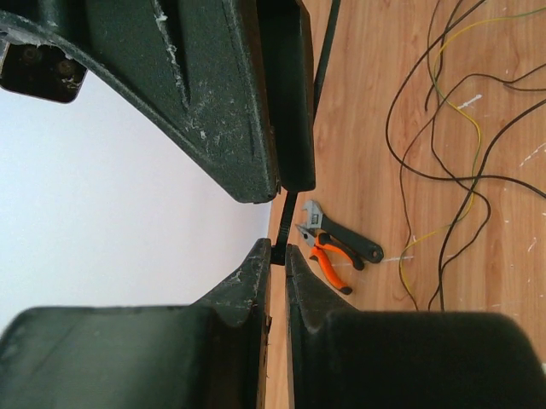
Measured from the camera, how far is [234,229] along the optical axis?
0.669 m

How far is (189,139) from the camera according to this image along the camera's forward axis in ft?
0.318

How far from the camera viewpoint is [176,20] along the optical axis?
0.089 m

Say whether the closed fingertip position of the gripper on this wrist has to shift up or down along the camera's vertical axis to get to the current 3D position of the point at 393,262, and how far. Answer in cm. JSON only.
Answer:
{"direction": "down", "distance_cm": 4.6}

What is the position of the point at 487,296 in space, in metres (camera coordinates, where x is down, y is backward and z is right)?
(0.080, -0.298, 0.189)

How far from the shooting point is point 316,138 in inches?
22.99

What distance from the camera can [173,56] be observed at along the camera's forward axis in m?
0.091

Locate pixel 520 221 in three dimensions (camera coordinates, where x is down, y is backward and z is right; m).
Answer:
(0.012, -0.285, 0.210)

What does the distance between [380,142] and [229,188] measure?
1.285ft

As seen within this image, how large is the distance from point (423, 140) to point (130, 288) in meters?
0.511

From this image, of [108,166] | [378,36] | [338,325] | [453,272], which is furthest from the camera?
[108,166]

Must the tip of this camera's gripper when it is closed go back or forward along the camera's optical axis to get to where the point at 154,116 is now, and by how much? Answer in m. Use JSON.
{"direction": "back", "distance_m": 0.052}

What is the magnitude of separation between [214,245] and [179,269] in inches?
3.10

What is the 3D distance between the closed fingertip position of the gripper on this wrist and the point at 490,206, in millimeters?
257

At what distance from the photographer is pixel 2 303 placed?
485 millimetres

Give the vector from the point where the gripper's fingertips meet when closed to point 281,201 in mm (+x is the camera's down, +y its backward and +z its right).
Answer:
(-30, -512, 6)

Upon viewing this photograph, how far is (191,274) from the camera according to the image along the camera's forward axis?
2.042 feet

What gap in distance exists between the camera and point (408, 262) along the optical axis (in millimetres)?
378

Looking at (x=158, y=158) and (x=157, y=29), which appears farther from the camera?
(x=158, y=158)

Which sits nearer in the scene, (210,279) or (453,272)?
(453,272)

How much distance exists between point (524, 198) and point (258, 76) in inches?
11.65

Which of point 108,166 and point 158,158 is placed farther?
point 158,158

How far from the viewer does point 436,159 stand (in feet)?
1.210

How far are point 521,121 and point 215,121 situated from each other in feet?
1.046

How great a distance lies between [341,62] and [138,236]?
0.459m

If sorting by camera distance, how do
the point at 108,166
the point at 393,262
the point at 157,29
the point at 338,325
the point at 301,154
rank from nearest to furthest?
the point at 338,325 < the point at 157,29 < the point at 301,154 < the point at 393,262 < the point at 108,166

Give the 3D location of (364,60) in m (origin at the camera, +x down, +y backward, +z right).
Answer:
(-0.226, -0.508, 0.132)
